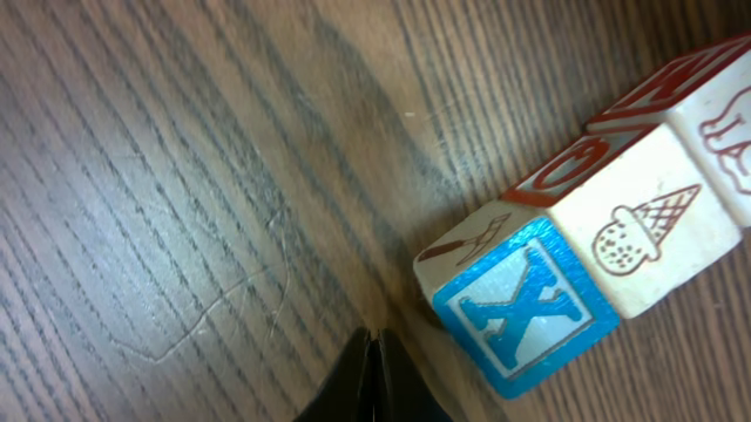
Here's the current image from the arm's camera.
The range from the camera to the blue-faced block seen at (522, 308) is 78 mm.
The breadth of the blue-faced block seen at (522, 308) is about 29 mm.
